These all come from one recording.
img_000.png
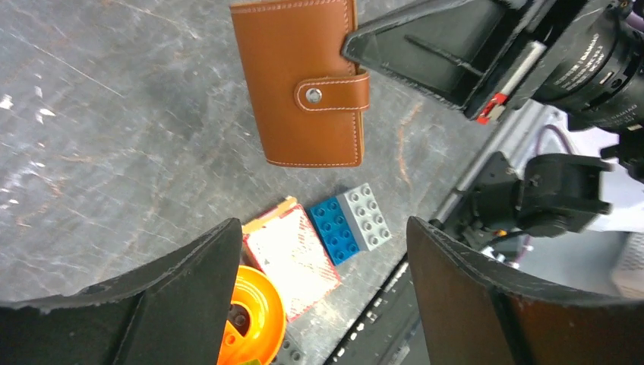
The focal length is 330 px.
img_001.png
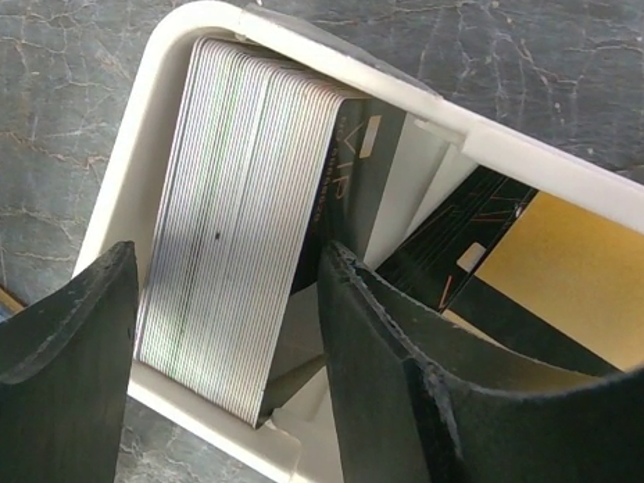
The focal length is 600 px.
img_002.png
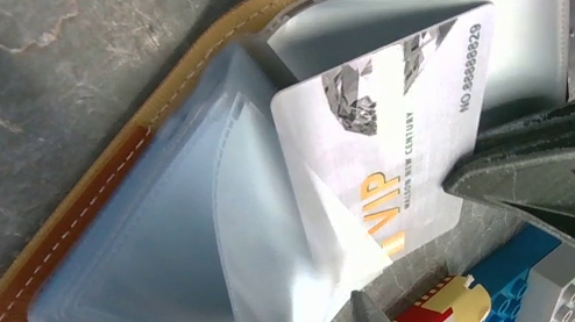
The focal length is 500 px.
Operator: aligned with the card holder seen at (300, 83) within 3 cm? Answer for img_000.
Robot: yes
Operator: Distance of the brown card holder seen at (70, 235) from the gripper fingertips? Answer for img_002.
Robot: approximately 6.9 cm
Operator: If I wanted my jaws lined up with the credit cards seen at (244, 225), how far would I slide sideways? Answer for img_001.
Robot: right by 0.4 cm
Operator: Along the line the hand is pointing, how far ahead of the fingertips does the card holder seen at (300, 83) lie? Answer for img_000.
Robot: approximately 9.2 cm
